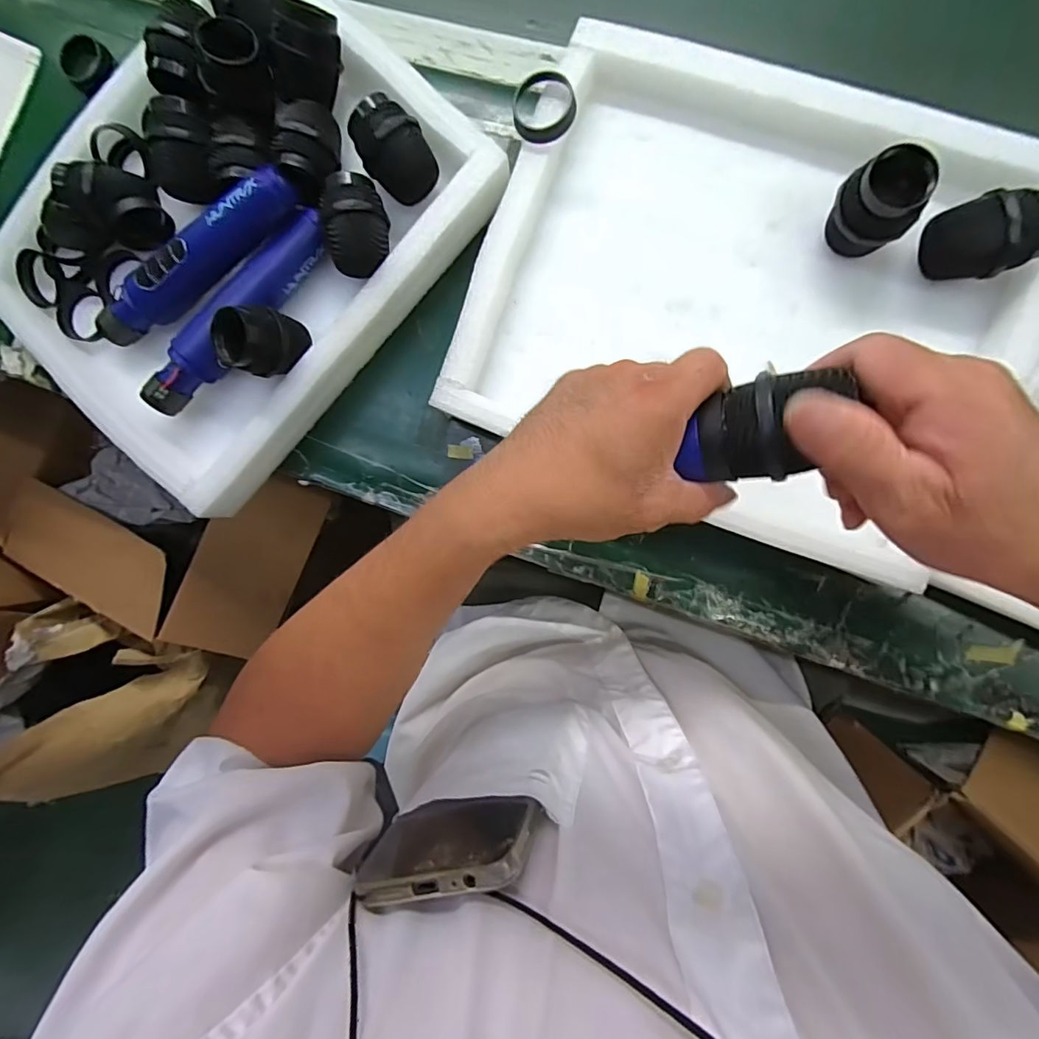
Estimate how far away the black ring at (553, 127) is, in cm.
35.3
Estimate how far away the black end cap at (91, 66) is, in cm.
45.2
